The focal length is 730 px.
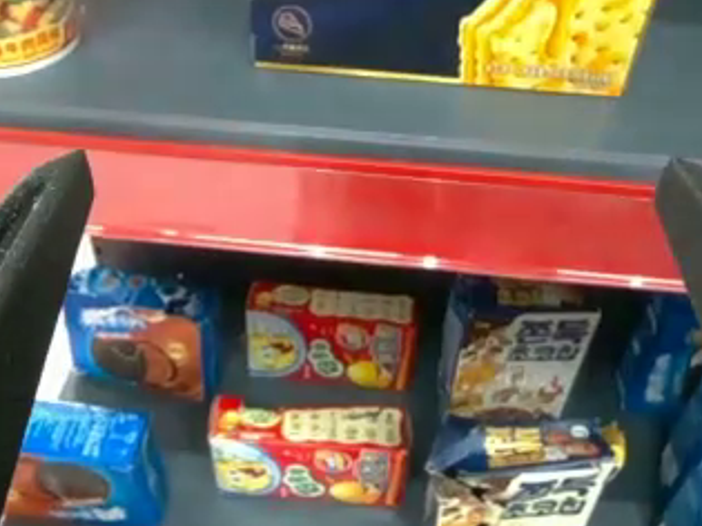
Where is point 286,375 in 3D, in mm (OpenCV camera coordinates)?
(-60, 103, 670)

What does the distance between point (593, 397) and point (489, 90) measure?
1.477ft

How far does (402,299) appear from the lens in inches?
24.67

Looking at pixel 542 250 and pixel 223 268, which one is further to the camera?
pixel 223 268

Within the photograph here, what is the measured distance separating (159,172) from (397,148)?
4.08 inches

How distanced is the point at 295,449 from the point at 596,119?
13.52 inches

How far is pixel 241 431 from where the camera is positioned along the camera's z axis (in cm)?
55.1

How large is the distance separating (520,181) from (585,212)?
0.101 ft

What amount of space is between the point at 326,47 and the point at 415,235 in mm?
93

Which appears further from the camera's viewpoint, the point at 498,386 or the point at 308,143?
the point at 498,386

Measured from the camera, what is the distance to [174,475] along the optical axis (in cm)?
59.8

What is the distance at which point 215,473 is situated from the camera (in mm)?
600

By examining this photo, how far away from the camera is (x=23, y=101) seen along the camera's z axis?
1.017 feet

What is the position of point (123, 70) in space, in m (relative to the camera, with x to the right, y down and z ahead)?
(-0.106, -0.090, 0.328)

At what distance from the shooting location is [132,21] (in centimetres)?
35.8

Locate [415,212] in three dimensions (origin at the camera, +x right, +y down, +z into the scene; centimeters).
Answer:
(2.7, -2.2, 31.2)

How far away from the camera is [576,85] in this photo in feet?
1.054

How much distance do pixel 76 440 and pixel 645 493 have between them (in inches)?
18.10

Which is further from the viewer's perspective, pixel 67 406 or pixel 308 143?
pixel 67 406

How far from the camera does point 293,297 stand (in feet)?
2.052

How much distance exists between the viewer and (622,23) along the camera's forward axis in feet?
0.972
